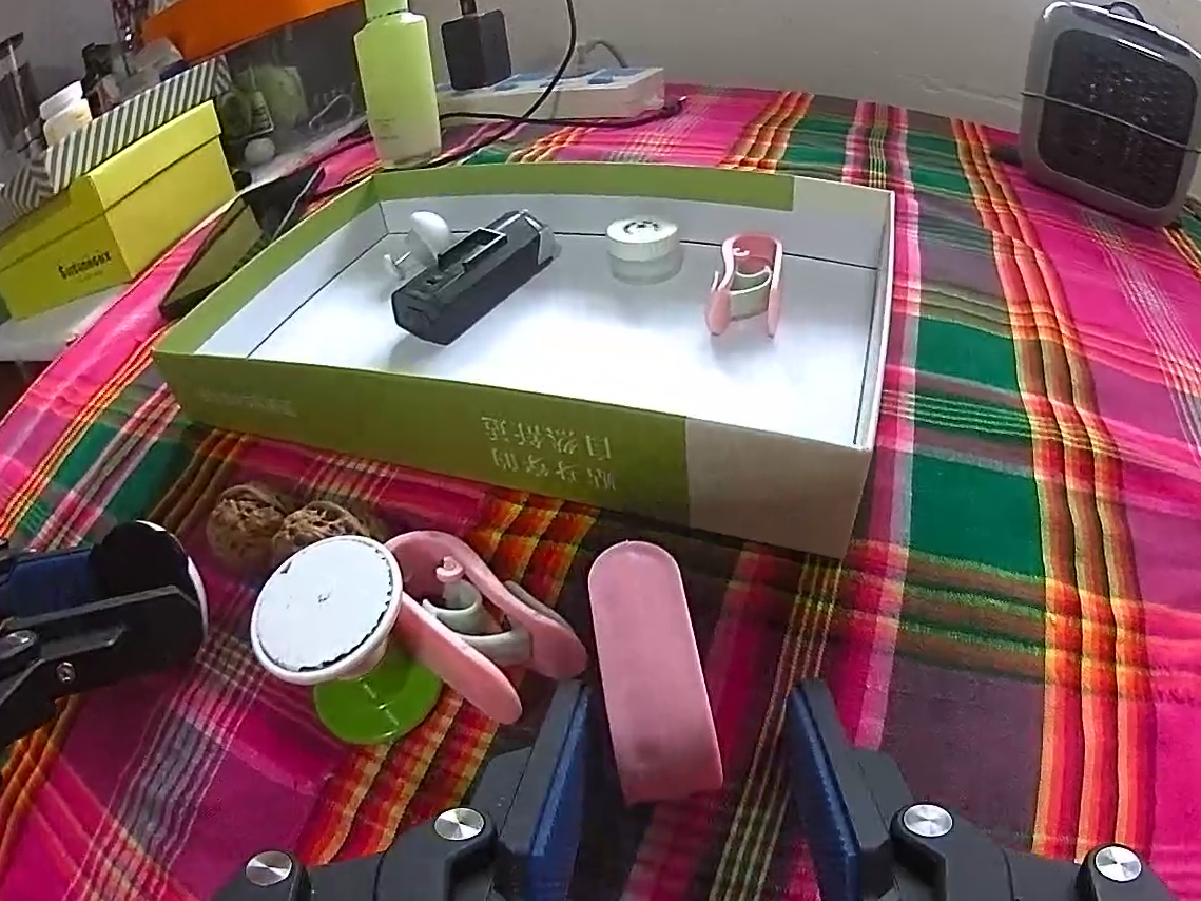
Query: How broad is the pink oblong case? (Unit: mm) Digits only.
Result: 18
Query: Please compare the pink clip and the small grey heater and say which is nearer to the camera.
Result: pink clip
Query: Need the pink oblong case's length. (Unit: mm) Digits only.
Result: 49
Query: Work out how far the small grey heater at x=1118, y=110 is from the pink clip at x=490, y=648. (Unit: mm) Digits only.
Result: 423
